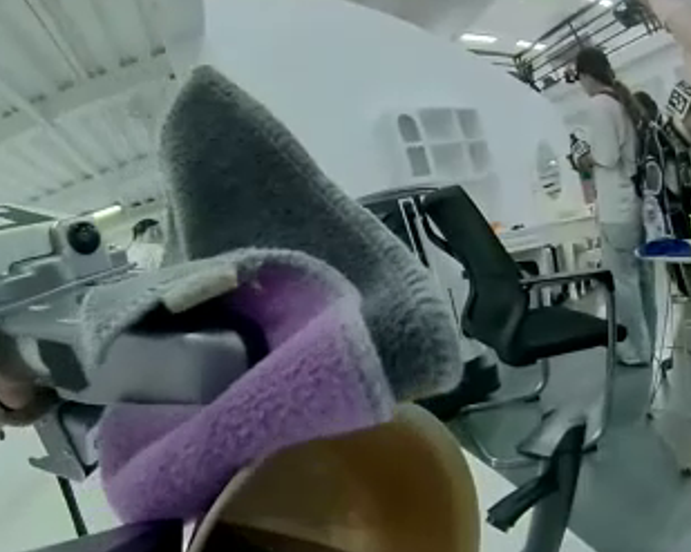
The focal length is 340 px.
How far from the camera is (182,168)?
10.0 cm

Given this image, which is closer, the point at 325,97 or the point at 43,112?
the point at 43,112

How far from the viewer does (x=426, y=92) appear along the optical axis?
316.9cm

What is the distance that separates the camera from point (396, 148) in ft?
9.61

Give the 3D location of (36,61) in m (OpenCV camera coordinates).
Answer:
(-1.725, -1.560, 1.480)

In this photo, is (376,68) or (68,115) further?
(376,68)

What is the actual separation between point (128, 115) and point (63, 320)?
3.43m

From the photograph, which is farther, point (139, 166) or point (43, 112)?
point (139, 166)

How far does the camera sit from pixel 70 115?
1911mm

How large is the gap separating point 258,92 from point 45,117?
5.325 ft

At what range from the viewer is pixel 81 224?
139mm

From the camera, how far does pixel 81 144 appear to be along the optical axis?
102.69 inches

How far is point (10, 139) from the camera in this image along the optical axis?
1.70 m

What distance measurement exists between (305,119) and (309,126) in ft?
0.21

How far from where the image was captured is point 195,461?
0.243ft

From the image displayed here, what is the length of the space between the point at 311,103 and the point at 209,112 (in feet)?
9.77

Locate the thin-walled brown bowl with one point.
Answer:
(347,510)

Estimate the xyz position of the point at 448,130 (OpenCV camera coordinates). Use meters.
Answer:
(0.911, -1.217, 3.077)
